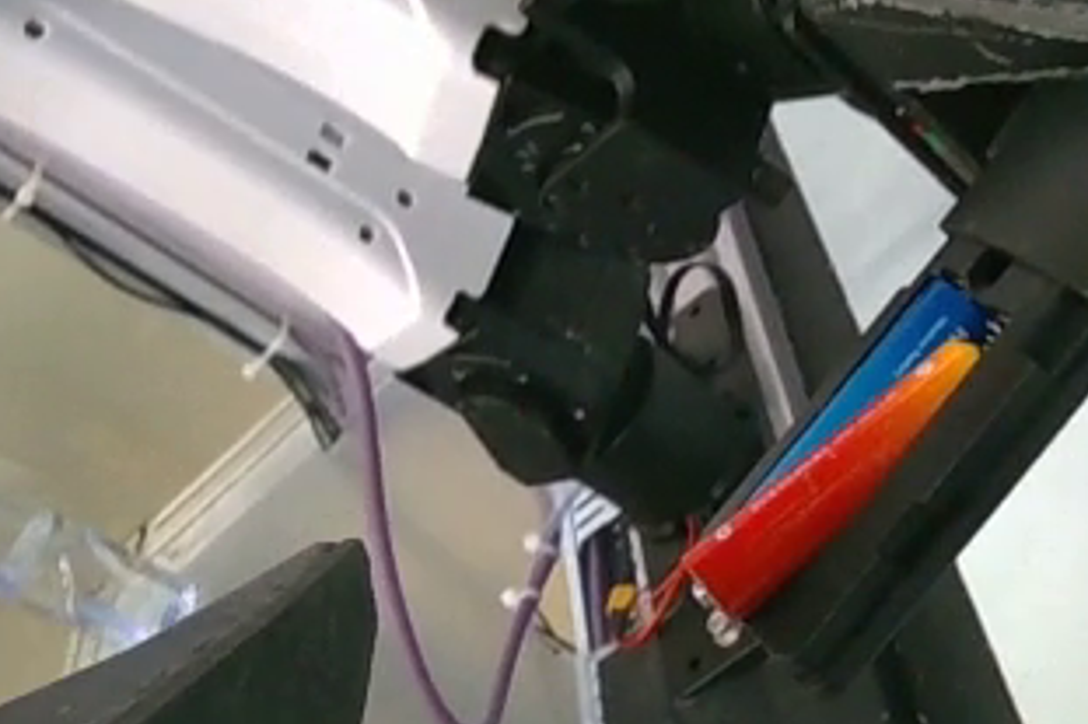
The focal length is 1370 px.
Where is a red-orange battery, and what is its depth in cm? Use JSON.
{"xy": [760, 543], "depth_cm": 16.0}
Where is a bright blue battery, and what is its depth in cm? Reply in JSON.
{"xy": [939, 313], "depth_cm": 16.9}
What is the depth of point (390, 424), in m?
0.81
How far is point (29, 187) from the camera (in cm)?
71.8
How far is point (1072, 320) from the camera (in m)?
0.15
